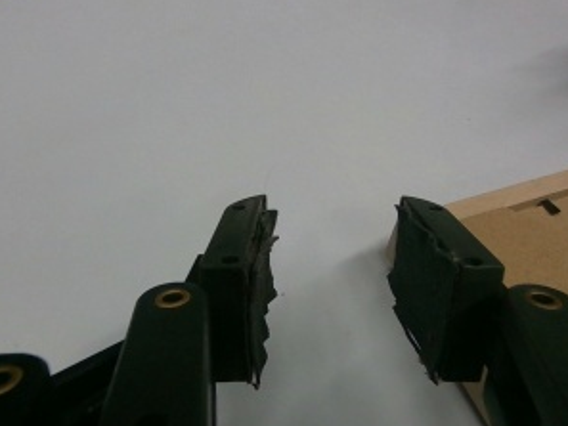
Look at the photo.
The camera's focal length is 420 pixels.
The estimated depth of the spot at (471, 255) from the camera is 75 millimeters.
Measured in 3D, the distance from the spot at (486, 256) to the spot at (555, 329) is 17 millimeters.
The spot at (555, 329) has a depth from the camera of 61 millimeters.
